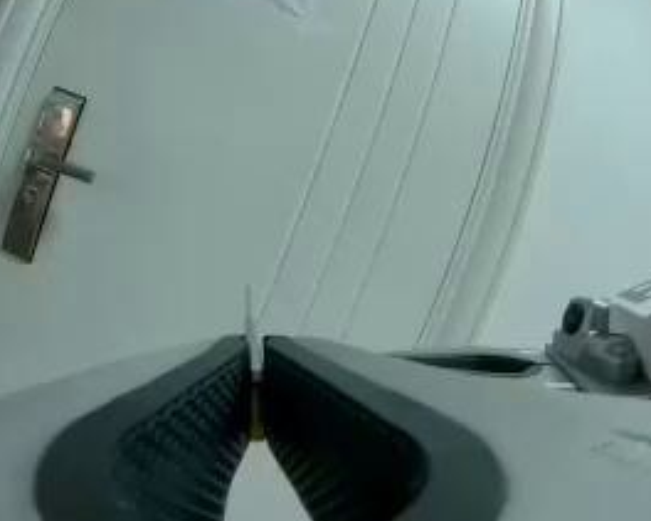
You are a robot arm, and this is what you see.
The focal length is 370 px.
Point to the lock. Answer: <45, 174>
